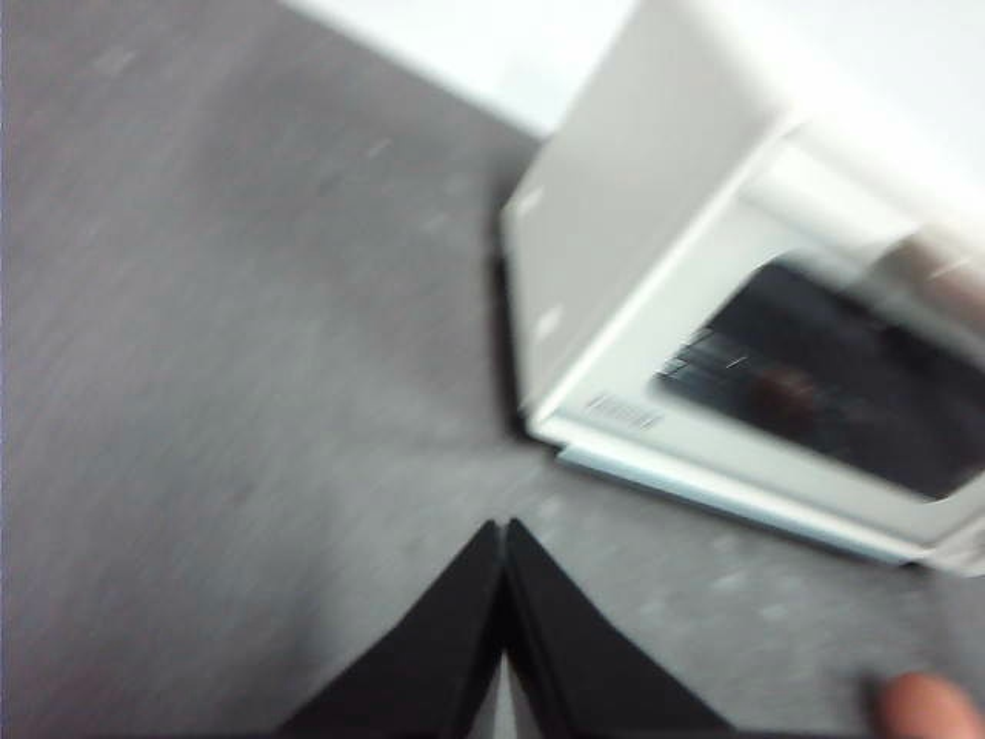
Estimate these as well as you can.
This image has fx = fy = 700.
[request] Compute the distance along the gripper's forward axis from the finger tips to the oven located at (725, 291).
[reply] It's 18.5 cm.
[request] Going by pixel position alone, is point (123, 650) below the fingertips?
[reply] Yes.
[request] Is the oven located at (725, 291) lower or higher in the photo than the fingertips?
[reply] The oven located at (725, 291) is higher in the photo.
